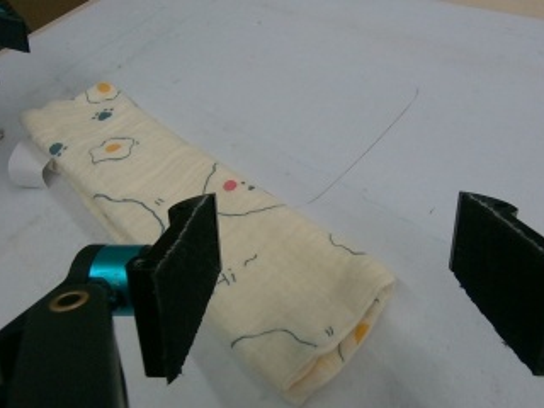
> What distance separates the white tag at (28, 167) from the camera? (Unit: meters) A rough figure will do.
0.27 meters
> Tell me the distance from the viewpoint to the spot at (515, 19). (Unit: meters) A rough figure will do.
0.26 meters
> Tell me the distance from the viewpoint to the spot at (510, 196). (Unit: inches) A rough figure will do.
7 inches
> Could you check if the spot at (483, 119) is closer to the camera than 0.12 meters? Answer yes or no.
no
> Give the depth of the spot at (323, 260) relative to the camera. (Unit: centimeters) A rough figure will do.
17 centimeters
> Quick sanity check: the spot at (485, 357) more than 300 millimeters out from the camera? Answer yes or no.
no
